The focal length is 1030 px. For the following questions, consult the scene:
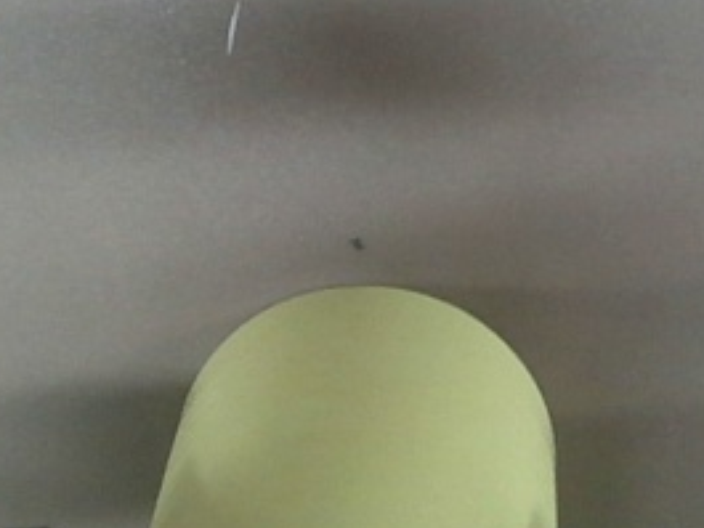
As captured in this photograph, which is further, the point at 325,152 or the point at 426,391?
the point at 325,152

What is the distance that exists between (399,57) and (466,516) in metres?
0.089

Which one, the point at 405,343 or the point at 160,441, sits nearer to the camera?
the point at 405,343

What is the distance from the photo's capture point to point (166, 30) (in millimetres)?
190

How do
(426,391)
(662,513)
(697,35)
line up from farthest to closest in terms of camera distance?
1. (662,513)
2. (697,35)
3. (426,391)

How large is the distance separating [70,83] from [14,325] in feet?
0.160

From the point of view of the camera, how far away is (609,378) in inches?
7.95

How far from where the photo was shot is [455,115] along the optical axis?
7.49 inches

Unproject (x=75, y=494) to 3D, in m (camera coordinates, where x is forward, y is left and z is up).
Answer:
(0.215, 0.055, -0.046)

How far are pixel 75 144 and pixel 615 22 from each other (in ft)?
0.338

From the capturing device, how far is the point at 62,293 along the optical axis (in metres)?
0.204

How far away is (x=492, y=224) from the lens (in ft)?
0.641

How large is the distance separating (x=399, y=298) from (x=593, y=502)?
0.198 feet

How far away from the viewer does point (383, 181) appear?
194 mm

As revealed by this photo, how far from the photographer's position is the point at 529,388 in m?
0.191

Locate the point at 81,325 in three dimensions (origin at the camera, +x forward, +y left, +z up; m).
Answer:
(0.205, 0.052, -0.011)

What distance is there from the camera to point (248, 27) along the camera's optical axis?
18.9 cm

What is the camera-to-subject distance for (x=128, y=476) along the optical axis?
21.3 centimetres

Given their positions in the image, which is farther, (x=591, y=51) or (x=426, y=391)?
(x=591, y=51)

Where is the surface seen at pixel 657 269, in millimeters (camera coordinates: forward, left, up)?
(196, -59, -1)

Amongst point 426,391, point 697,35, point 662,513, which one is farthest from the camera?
point 662,513
